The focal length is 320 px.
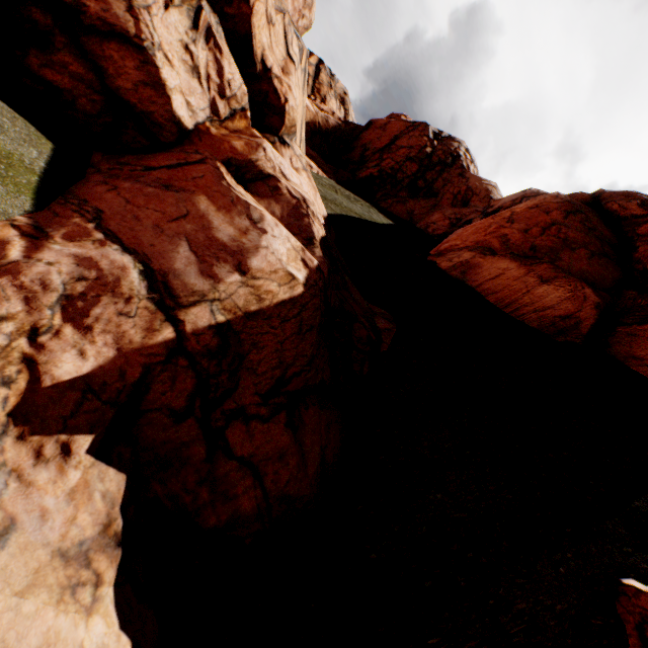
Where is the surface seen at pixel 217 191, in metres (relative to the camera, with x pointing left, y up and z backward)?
(2.42, 2.99, -7.33)

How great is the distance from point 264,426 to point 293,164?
1139cm

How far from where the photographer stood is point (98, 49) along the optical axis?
7379mm

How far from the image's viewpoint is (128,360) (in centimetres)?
498

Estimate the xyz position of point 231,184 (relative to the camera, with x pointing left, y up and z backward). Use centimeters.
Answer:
(233, 350, -815)

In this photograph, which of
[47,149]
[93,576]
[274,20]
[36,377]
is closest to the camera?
[93,576]

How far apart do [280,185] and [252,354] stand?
16.9 ft

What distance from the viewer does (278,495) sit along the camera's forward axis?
19.2 ft

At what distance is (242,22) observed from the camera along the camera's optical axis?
10.3 metres

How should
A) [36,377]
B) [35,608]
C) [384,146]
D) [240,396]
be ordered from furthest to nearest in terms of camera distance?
[384,146] > [240,396] > [36,377] > [35,608]

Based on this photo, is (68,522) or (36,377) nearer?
(68,522)

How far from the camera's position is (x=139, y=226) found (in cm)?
632

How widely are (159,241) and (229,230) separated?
53.3 inches

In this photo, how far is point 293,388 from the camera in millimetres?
7043

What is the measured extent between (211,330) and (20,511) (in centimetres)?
326

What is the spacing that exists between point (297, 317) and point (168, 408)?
119 inches

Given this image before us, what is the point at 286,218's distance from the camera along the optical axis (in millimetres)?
8695

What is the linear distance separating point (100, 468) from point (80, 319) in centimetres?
215

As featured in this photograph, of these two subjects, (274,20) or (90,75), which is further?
(274,20)

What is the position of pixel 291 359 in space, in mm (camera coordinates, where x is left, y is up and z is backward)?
(707, -773, -6965)

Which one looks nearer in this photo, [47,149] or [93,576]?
[93,576]

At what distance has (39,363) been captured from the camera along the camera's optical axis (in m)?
4.24

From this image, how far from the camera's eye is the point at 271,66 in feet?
37.8
